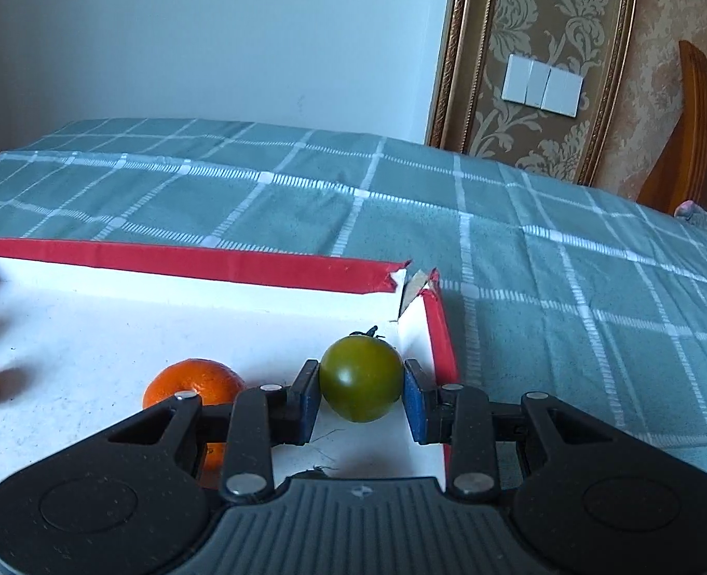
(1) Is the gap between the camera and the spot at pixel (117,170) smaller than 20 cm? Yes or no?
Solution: no
